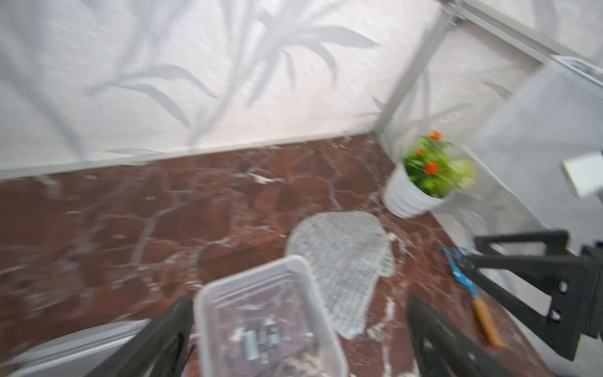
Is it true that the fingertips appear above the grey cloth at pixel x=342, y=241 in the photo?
no

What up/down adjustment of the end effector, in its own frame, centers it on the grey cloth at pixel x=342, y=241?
down 21.9cm

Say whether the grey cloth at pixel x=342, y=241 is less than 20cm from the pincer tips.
no

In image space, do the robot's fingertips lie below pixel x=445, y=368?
no

